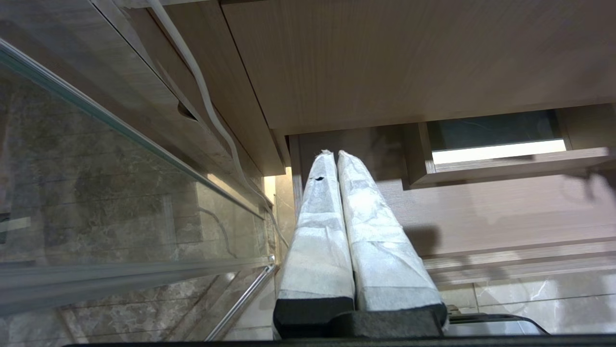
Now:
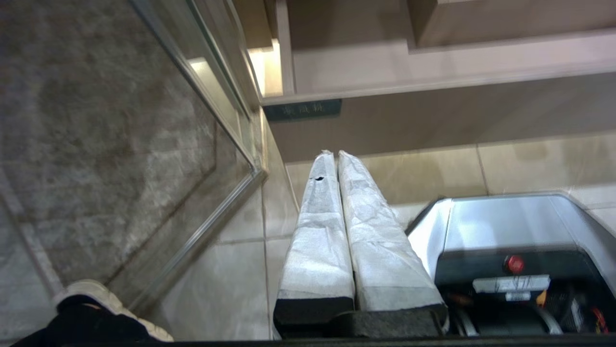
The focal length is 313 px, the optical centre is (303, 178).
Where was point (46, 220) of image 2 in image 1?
[86, 308]
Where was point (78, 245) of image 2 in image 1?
[115, 331]
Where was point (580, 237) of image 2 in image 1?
out of view
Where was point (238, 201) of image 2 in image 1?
[254, 292]
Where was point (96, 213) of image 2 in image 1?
[129, 301]
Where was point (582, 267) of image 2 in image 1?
out of view
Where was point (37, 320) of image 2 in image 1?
out of view
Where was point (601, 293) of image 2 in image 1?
out of view
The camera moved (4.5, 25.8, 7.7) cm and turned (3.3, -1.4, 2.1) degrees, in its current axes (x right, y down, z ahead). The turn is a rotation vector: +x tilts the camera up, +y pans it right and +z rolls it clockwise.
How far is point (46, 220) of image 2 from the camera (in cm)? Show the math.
In image 1: (86, 308)
Lens distortion: small
Corrected for the turn = (86, 308) rotated by (-3.3, 1.4, -2.1) degrees = (97, 335)
Disparity in y = 335 − 220 = 115 px
Pixels from centre = 335 − 178 = 157 px
Depth = (focal length × move down − pixels from centre × move ahead) / disparity = (313 × 25.8 − 157 × 7.7) / 115 = (8075.4 − 1208.9) / 115 = 6866.5 / 115 = 59.7 cm
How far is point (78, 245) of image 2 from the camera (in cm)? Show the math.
In image 1: (115, 331)
Lens distortion: small
Corrected for the turn = (115, 331) rotated by (-3.3, 1.4, -2.1) degrees = (126, 358)
Disparity in y = 358 − 245 = 113 px
Pixels from centre = 358 − 178 = 180 px
Depth = (focal length × move down − pixels from centre × move ahead) / disparity = (313 × 25.8 − 180 × 7.7) / 113 = (8075.4 − 1386) / 113 = 6689.4 / 113 = 59.2 cm
